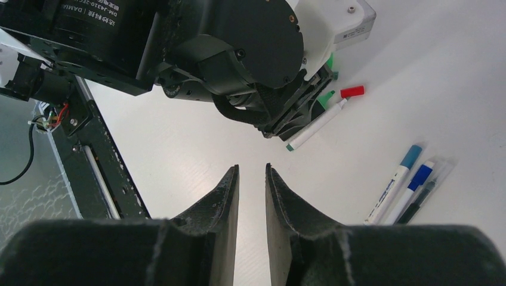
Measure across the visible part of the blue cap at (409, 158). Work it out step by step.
Physical size ≈ 2.9 cm
Edge pixels: (405, 166), (418, 146)
Size in pixels = √((418 - 405)² + (166 - 146)²) = 24 px
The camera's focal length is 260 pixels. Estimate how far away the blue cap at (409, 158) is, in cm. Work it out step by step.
Distance from the camera = focal length · physical size / size in pixels = 260 · 2.9 / 24 = 31.4 cm
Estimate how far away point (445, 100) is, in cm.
31.8
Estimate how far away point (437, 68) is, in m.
0.329
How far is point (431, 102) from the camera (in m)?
0.323
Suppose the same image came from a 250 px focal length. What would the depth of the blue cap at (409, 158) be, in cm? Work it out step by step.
Distance from the camera = focal length · physical size / size in pixels = 250 · 2.9 / 24 = 30.2 cm
